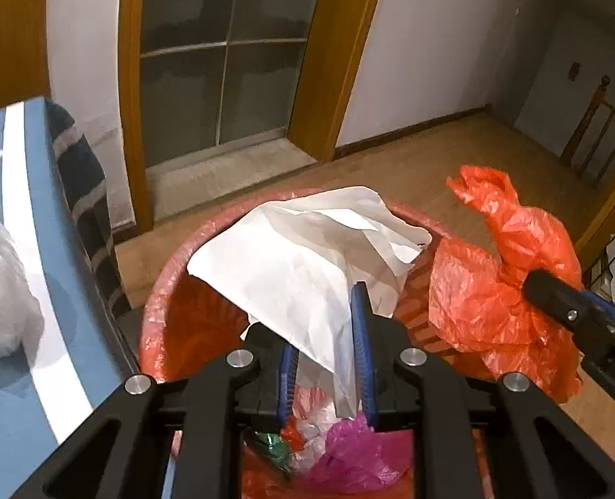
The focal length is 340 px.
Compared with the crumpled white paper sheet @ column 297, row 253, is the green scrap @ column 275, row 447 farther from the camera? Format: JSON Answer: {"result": true}
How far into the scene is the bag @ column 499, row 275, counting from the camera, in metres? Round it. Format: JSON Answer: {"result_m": 0.15}
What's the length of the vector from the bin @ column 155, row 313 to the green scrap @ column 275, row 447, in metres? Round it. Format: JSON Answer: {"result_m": 0.24}
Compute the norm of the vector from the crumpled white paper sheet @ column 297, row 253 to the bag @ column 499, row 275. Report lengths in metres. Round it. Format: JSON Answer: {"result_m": 0.11}
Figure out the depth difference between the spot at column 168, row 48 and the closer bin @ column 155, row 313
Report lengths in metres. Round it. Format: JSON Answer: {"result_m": 0.81}
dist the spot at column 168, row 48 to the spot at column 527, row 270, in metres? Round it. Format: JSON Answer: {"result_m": 1.29}
